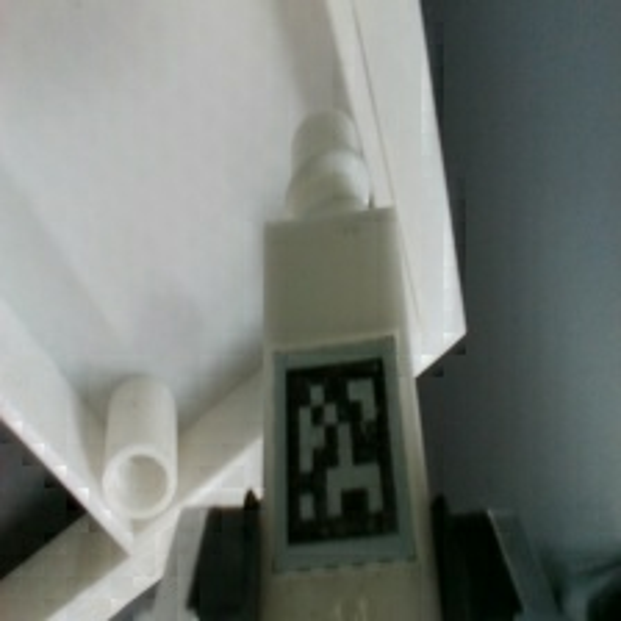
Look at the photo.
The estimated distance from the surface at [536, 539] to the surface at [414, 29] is 14 inches.
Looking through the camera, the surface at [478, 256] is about 10 inches away.
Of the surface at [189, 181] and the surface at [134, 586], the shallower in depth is the surface at [189, 181].
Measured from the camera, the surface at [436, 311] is 8 inches away.
